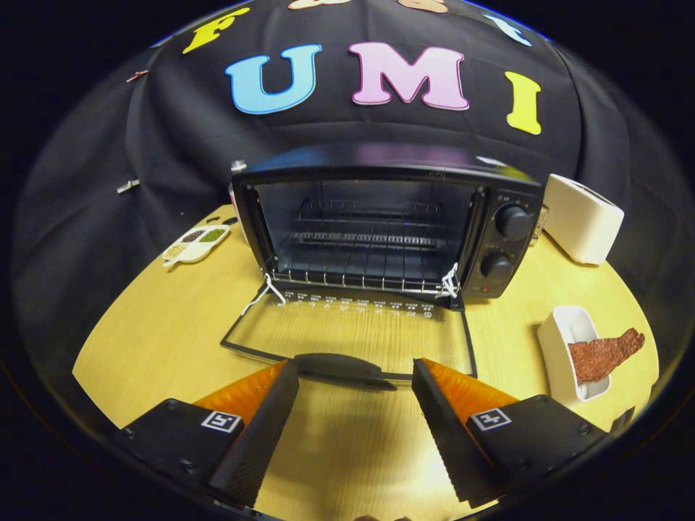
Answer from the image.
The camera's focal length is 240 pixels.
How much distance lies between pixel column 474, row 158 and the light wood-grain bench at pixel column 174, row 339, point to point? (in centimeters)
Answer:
51.6 centimetres.
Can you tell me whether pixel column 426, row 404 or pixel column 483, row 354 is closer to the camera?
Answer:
Pixel column 426, row 404.
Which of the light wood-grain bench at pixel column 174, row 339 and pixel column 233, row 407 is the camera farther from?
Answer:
The light wood-grain bench at pixel column 174, row 339.
